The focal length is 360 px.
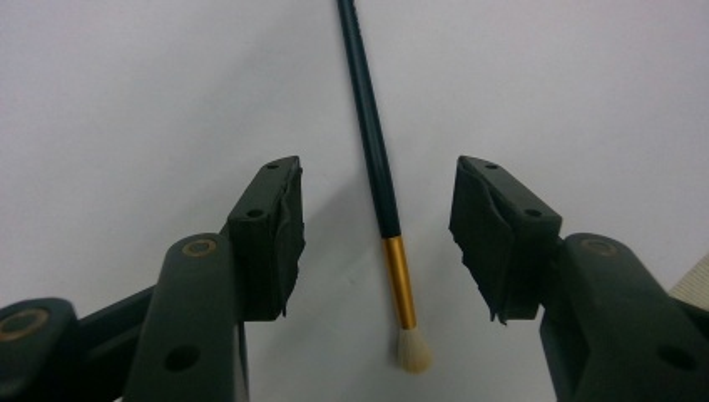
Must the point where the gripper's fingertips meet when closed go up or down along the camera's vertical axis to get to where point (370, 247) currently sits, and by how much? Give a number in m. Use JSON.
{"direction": "down", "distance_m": 0.022}

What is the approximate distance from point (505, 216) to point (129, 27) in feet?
0.452

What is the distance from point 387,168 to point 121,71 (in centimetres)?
10.1

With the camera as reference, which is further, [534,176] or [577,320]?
[534,176]

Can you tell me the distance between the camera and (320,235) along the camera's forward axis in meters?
0.137

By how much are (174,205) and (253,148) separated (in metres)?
0.035

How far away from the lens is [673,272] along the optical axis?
0.486 ft

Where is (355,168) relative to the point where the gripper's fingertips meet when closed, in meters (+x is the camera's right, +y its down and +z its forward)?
(-0.004, -0.008, 0.029)

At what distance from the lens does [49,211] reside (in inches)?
5.08

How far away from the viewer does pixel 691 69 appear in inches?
5.60

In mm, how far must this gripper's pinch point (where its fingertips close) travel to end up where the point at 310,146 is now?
37

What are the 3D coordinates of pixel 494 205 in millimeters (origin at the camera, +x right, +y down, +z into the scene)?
(33, 1, 87)

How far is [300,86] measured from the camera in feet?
0.435

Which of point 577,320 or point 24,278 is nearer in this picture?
point 577,320

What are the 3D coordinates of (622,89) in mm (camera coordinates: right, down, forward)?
(105, -44, 141)

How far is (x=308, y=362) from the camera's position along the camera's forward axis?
14.0cm

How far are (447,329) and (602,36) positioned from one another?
12.9cm

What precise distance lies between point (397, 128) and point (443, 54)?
0.107 ft

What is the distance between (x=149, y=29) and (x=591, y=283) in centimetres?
15.0

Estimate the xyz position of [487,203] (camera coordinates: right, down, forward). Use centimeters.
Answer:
(3.2, 0.1, 8.8)

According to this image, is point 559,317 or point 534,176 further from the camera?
point 534,176

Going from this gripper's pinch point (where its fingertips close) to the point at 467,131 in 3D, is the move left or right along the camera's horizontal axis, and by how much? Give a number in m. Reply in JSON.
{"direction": "right", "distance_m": 0.038}

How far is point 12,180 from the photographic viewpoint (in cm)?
12.7

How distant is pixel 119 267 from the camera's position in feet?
0.434

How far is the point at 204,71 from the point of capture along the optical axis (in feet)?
0.425
